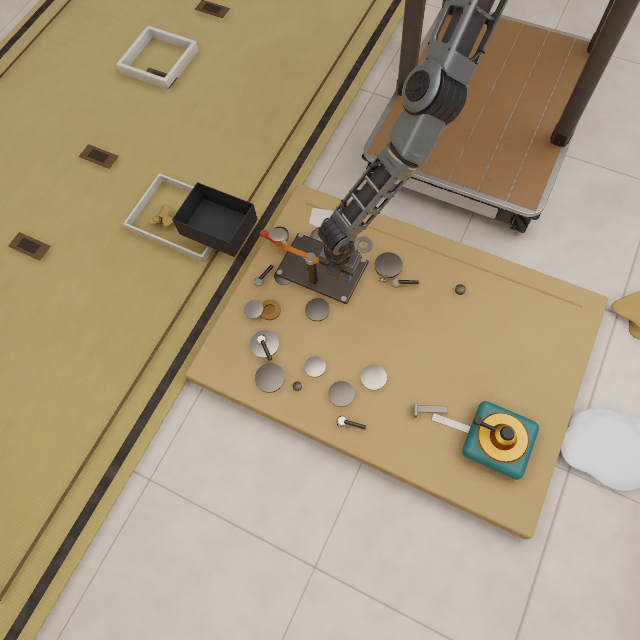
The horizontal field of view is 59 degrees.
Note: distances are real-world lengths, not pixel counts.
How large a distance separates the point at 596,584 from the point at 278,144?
160.1 centimetres

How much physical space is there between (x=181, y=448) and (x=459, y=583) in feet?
2.63

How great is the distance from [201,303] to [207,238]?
0.647 ft

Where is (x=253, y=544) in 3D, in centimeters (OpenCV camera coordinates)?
(-17.1, 57.8, 146.8)

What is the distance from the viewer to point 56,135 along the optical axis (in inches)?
80.08

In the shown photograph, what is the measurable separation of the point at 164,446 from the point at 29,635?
21.23 inches

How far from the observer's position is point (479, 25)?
1.05 metres

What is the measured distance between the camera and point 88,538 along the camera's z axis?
148.1cm

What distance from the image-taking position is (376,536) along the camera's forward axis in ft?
4.79

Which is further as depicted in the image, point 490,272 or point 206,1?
point 206,1

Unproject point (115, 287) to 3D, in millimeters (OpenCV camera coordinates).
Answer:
(-636, -101, 1774)

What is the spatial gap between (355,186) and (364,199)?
3.4cm

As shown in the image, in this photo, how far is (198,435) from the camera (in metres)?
1.59

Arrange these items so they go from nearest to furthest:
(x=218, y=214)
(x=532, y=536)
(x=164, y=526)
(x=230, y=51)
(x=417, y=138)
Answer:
1. (x=417, y=138)
2. (x=532, y=536)
3. (x=164, y=526)
4. (x=218, y=214)
5. (x=230, y=51)

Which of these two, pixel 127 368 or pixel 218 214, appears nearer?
pixel 127 368

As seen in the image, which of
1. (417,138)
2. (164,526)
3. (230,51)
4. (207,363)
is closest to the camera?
(417,138)

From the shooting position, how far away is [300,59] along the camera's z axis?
212.2 cm

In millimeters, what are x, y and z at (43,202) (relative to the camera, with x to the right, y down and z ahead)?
(-930, -395, 1919)

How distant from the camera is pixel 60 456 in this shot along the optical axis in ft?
5.15

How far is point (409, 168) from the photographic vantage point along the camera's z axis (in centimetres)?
114.3

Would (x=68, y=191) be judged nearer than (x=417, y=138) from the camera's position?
No

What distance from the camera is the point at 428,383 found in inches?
61.19

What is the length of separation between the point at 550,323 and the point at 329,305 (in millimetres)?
626
